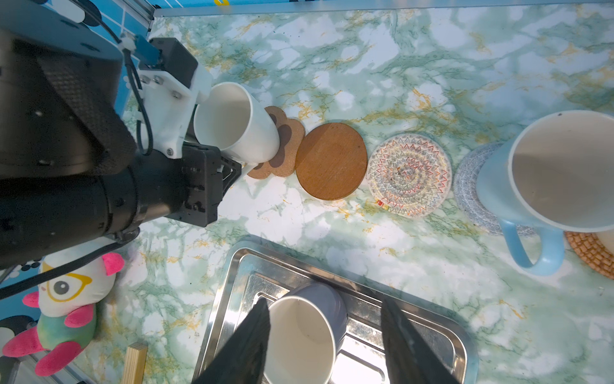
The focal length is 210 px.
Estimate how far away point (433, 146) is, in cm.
28.2
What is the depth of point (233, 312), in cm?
33.4
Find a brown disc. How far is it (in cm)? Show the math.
Position in the image: (331, 155)
Endpoints: (331, 123), (331, 200)
Apparent size = 200 − 123 = 77 px
Real size ≈ 10.9 cm
Distance = focal length × real size / apparent size = 210 × 10.9 / 77 = 29.7 cm
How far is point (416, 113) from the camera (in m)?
0.302
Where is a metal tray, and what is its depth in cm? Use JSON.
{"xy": [263, 274], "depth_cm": 32.7}
